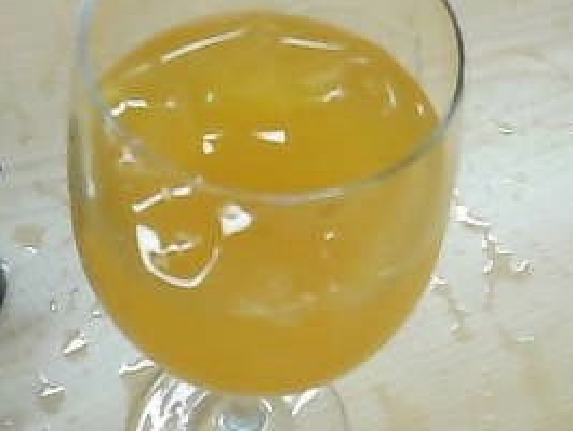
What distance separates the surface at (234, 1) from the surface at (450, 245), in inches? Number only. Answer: 8.2
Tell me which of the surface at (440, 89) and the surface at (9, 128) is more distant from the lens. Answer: surface at (9, 128)
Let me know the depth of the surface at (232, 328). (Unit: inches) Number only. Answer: 7.0
